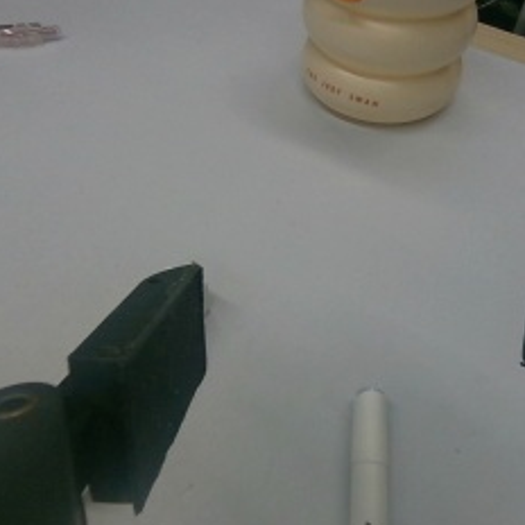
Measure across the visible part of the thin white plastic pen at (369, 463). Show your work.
Physical size: about 1.2 cm
Edges: (351, 463), (388, 463)
Size in the image = 388 - 351 = 37 px
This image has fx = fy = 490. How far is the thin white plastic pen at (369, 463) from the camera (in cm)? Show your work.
Depth = focal length * physical size / size in the image = 490 * 1.2 / 37 = 15.9 cm
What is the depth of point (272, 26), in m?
0.388
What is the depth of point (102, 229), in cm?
23.9
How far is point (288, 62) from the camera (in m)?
0.352
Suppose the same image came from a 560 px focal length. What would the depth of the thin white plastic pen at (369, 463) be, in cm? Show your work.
Depth = focal length * physical size / size in the image = 560 * 1.2 / 37 = 18.2 cm
